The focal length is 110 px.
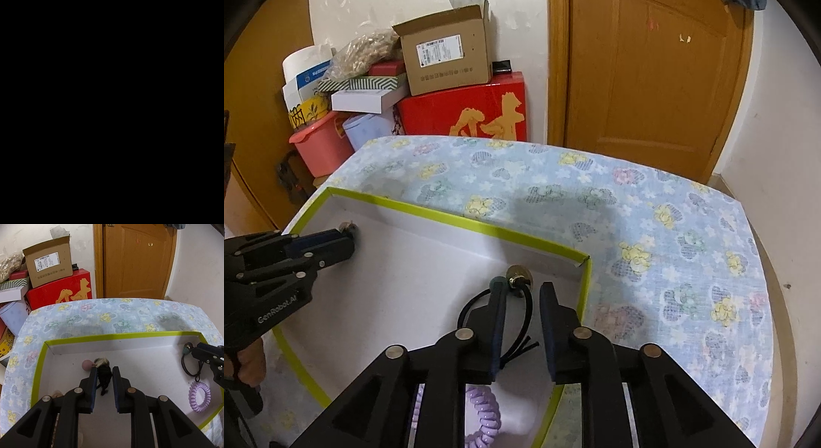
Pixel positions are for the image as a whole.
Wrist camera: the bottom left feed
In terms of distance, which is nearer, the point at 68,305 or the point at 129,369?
the point at 129,369

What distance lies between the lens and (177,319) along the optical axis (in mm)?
230

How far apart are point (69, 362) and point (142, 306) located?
209 mm

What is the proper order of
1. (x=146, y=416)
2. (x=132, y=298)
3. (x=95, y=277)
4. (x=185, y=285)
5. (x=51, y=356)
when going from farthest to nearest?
(x=185, y=285)
(x=95, y=277)
(x=132, y=298)
(x=51, y=356)
(x=146, y=416)

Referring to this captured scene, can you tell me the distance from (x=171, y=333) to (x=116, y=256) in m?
0.762

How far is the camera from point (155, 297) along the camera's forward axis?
3.835ft

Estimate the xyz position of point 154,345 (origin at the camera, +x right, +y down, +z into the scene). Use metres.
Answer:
(0.069, 0.015, 0.163)

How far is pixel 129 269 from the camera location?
0.760 m

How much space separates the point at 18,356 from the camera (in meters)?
0.140

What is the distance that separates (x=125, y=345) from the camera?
153mm

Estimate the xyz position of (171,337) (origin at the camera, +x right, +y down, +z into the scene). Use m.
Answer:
(0.099, 0.001, 0.156)

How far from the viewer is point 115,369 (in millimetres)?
112

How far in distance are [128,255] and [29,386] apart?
936 mm

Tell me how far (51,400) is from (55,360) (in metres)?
0.092

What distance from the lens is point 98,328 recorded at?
0.193m

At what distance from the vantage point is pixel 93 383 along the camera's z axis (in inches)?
3.38
